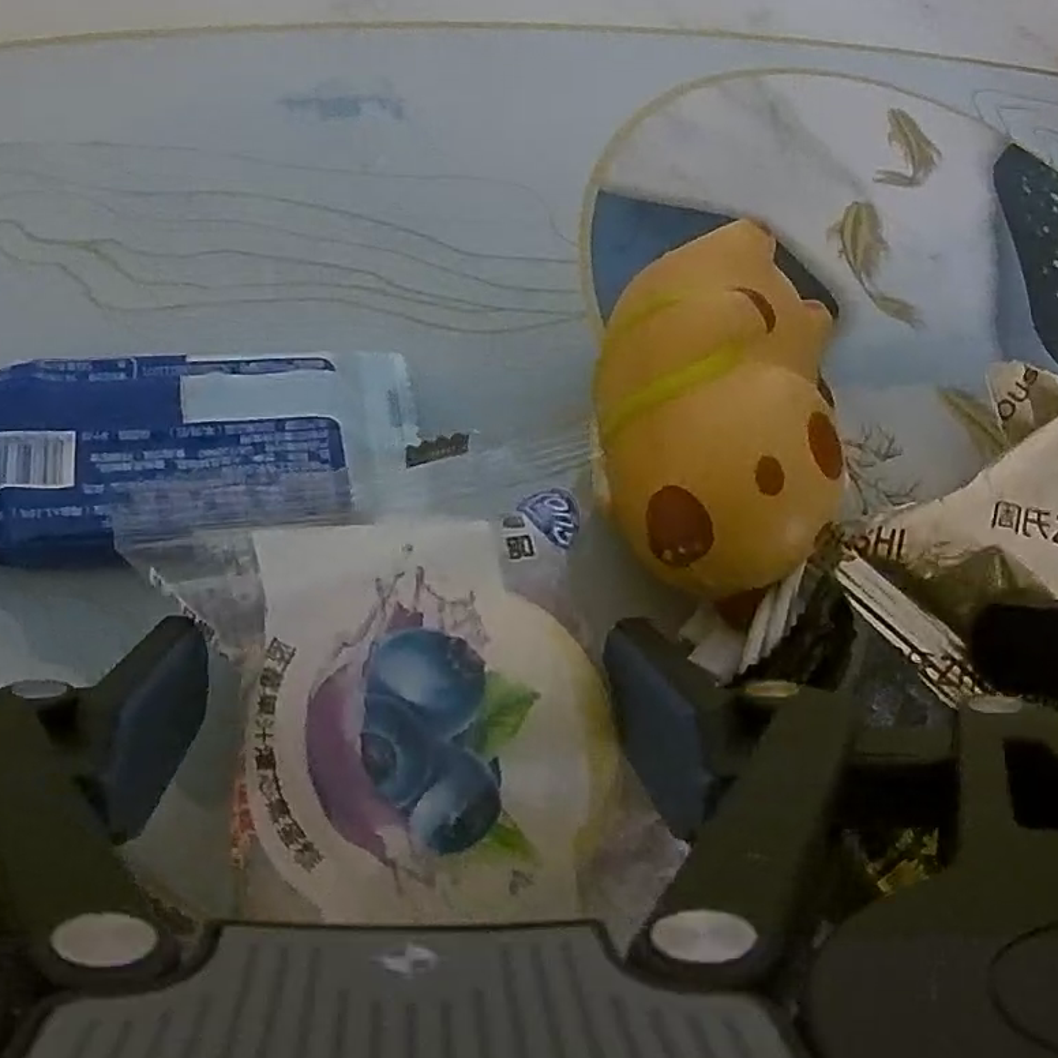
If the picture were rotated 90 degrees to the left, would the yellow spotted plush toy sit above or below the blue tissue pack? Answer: above
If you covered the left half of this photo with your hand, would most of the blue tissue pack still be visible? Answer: no
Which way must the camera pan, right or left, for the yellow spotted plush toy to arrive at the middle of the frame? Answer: right
